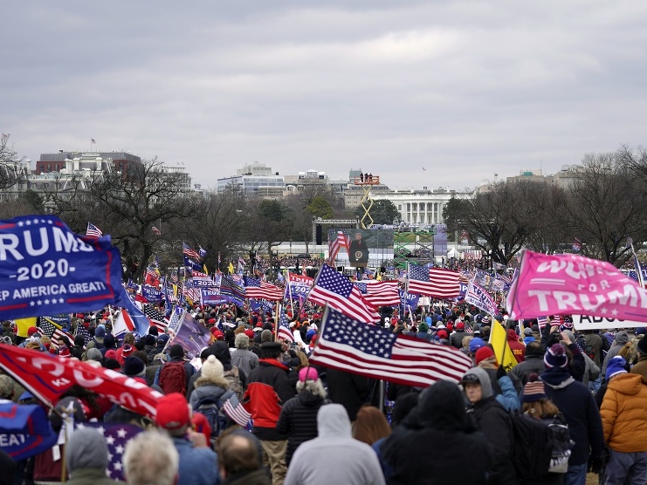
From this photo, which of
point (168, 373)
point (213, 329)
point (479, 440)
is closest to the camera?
point (479, 440)

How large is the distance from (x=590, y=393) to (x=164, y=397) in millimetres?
3686

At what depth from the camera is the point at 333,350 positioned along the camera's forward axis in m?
7.73

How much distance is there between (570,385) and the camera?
26.8 ft

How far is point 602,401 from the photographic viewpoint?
9592mm

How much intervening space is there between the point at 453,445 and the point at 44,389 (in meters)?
2.93

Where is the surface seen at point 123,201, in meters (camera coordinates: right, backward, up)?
(-10.52, -54.60, 2.18)

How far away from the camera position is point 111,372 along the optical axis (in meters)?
7.06

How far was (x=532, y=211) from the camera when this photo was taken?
2924 inches

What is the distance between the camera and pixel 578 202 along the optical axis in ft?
229

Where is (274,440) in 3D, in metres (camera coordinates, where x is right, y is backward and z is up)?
(-0.47, -9.96, -1.90)

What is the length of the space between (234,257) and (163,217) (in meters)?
21.2

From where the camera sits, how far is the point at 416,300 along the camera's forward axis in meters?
30.3

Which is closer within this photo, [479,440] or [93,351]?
[479,440]

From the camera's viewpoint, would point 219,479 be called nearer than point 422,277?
Yes

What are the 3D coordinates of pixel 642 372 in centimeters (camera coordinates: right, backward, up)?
(295, -963, -120)

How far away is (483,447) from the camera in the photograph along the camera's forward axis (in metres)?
5.73

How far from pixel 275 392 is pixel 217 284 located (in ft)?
62.1

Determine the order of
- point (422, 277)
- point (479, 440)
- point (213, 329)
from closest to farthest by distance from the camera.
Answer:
point (479, 440) → point (213, 329) → point (422, 277)

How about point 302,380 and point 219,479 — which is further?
point 302,380

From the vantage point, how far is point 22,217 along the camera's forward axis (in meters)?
8.46

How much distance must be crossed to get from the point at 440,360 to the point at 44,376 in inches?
114

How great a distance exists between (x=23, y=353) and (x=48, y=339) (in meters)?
9.01
